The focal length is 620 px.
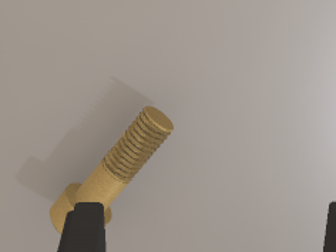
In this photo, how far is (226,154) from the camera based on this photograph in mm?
284

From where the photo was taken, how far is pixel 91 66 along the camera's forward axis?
0.263 m

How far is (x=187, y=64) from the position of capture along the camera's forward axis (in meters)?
0.264

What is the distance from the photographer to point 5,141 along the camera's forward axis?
0.279 metres

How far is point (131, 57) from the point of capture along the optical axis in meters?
0.262

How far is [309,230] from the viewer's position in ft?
0.996

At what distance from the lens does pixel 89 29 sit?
0.256m

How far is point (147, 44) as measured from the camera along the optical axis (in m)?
0.260
